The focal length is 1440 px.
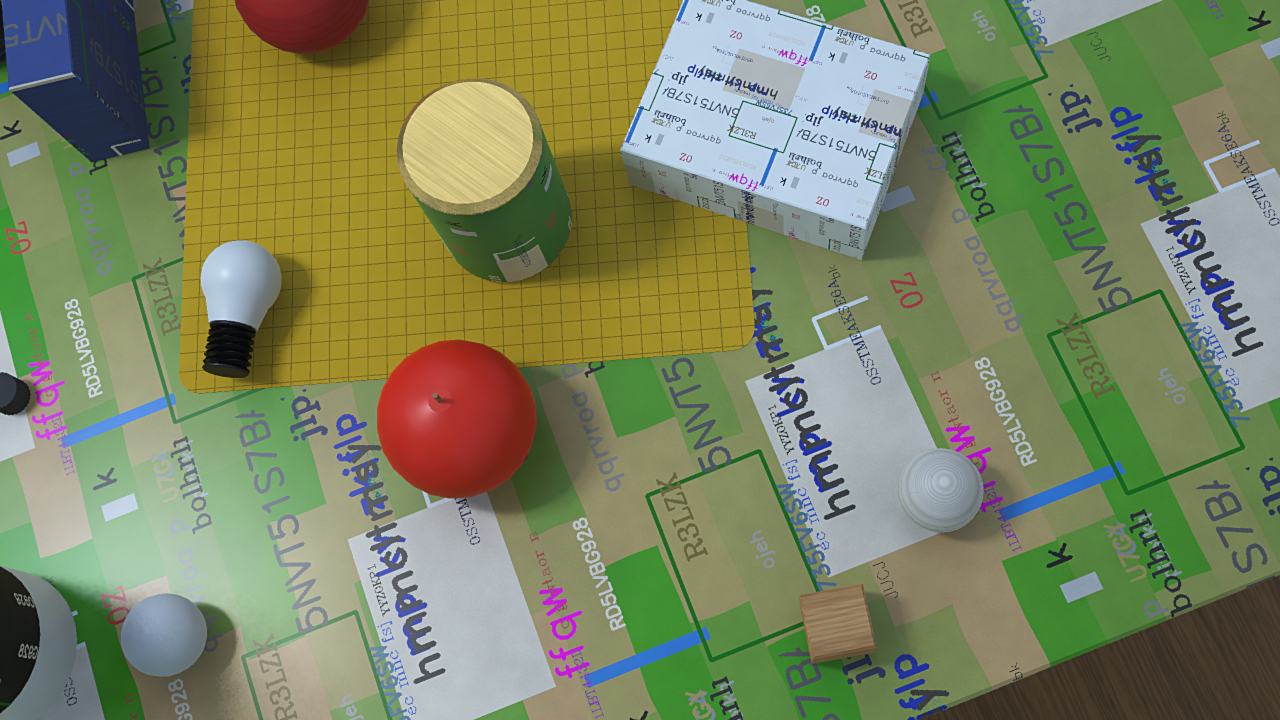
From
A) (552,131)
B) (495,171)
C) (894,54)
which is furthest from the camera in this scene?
(552,131)

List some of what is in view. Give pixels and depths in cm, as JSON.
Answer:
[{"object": "ball", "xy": [163, 635], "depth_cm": 73.2}, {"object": "block", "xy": [837, 623], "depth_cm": 70.9}]

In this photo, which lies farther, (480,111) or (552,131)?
(552,131)

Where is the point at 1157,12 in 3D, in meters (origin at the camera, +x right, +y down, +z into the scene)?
(0.294, -0.197, 0.817)

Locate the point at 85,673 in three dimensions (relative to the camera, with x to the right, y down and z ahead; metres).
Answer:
(-0.298, 0.168, 0.773)

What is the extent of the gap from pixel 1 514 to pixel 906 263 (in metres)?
0.52

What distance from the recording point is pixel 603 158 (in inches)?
32.50

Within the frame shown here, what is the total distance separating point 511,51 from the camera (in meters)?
0.85

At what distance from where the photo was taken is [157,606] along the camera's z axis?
0.74 meters

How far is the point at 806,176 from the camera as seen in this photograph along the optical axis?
2.487ft

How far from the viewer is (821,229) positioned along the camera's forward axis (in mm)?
772

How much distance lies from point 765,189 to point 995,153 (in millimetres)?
142

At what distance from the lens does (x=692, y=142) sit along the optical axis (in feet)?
2.53

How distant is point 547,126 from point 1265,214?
1.312 ft

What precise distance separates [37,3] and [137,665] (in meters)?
0.36

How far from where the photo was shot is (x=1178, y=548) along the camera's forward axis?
734 millimetres

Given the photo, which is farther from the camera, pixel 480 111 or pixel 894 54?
pixel 894 54

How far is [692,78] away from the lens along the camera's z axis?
2.561 ft
